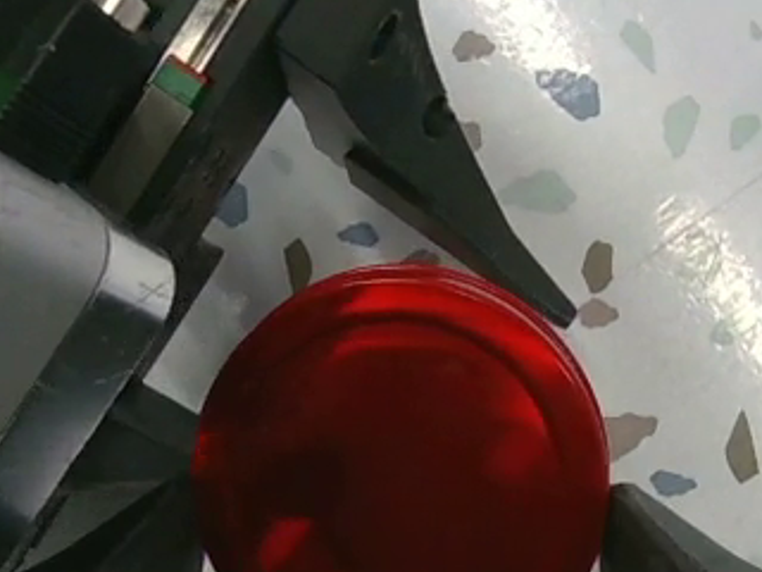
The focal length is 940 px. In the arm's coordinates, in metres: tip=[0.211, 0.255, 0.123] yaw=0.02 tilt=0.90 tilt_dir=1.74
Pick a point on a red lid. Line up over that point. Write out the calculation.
Red lid: pixel (403, 449)
Going straight down, the gripper lands at: (400, 506)
Offset right in the picture ≈ 0.002 m
Offset up in the picture ≈ 0.009 m
Picture right, in the arm's axes = (cos(yaw), sin(yaw)) = (cos(0.02), sin(0.02)) = (1.000, 0.020)
Picture up, in the arm's axes = (-sin(yaw), cos(yaw)) = (-0.020, 1.000)
Move = offset right * picture right + offset up * picture up = 0.002 * (1.000, 0.020) + 0.009 * (-0.020, 1.000) = (0.002, 0.009) m
Goal = tip + move = (0.211, 0.255) + (0.002, 0.009) = (0.213, 0.264) m
Distance to move = sqrt(0.002^2 + 0.009^2) = 0.009 m
Lined up already (within 0.02 m)? 0.009 < 0.02, so yes
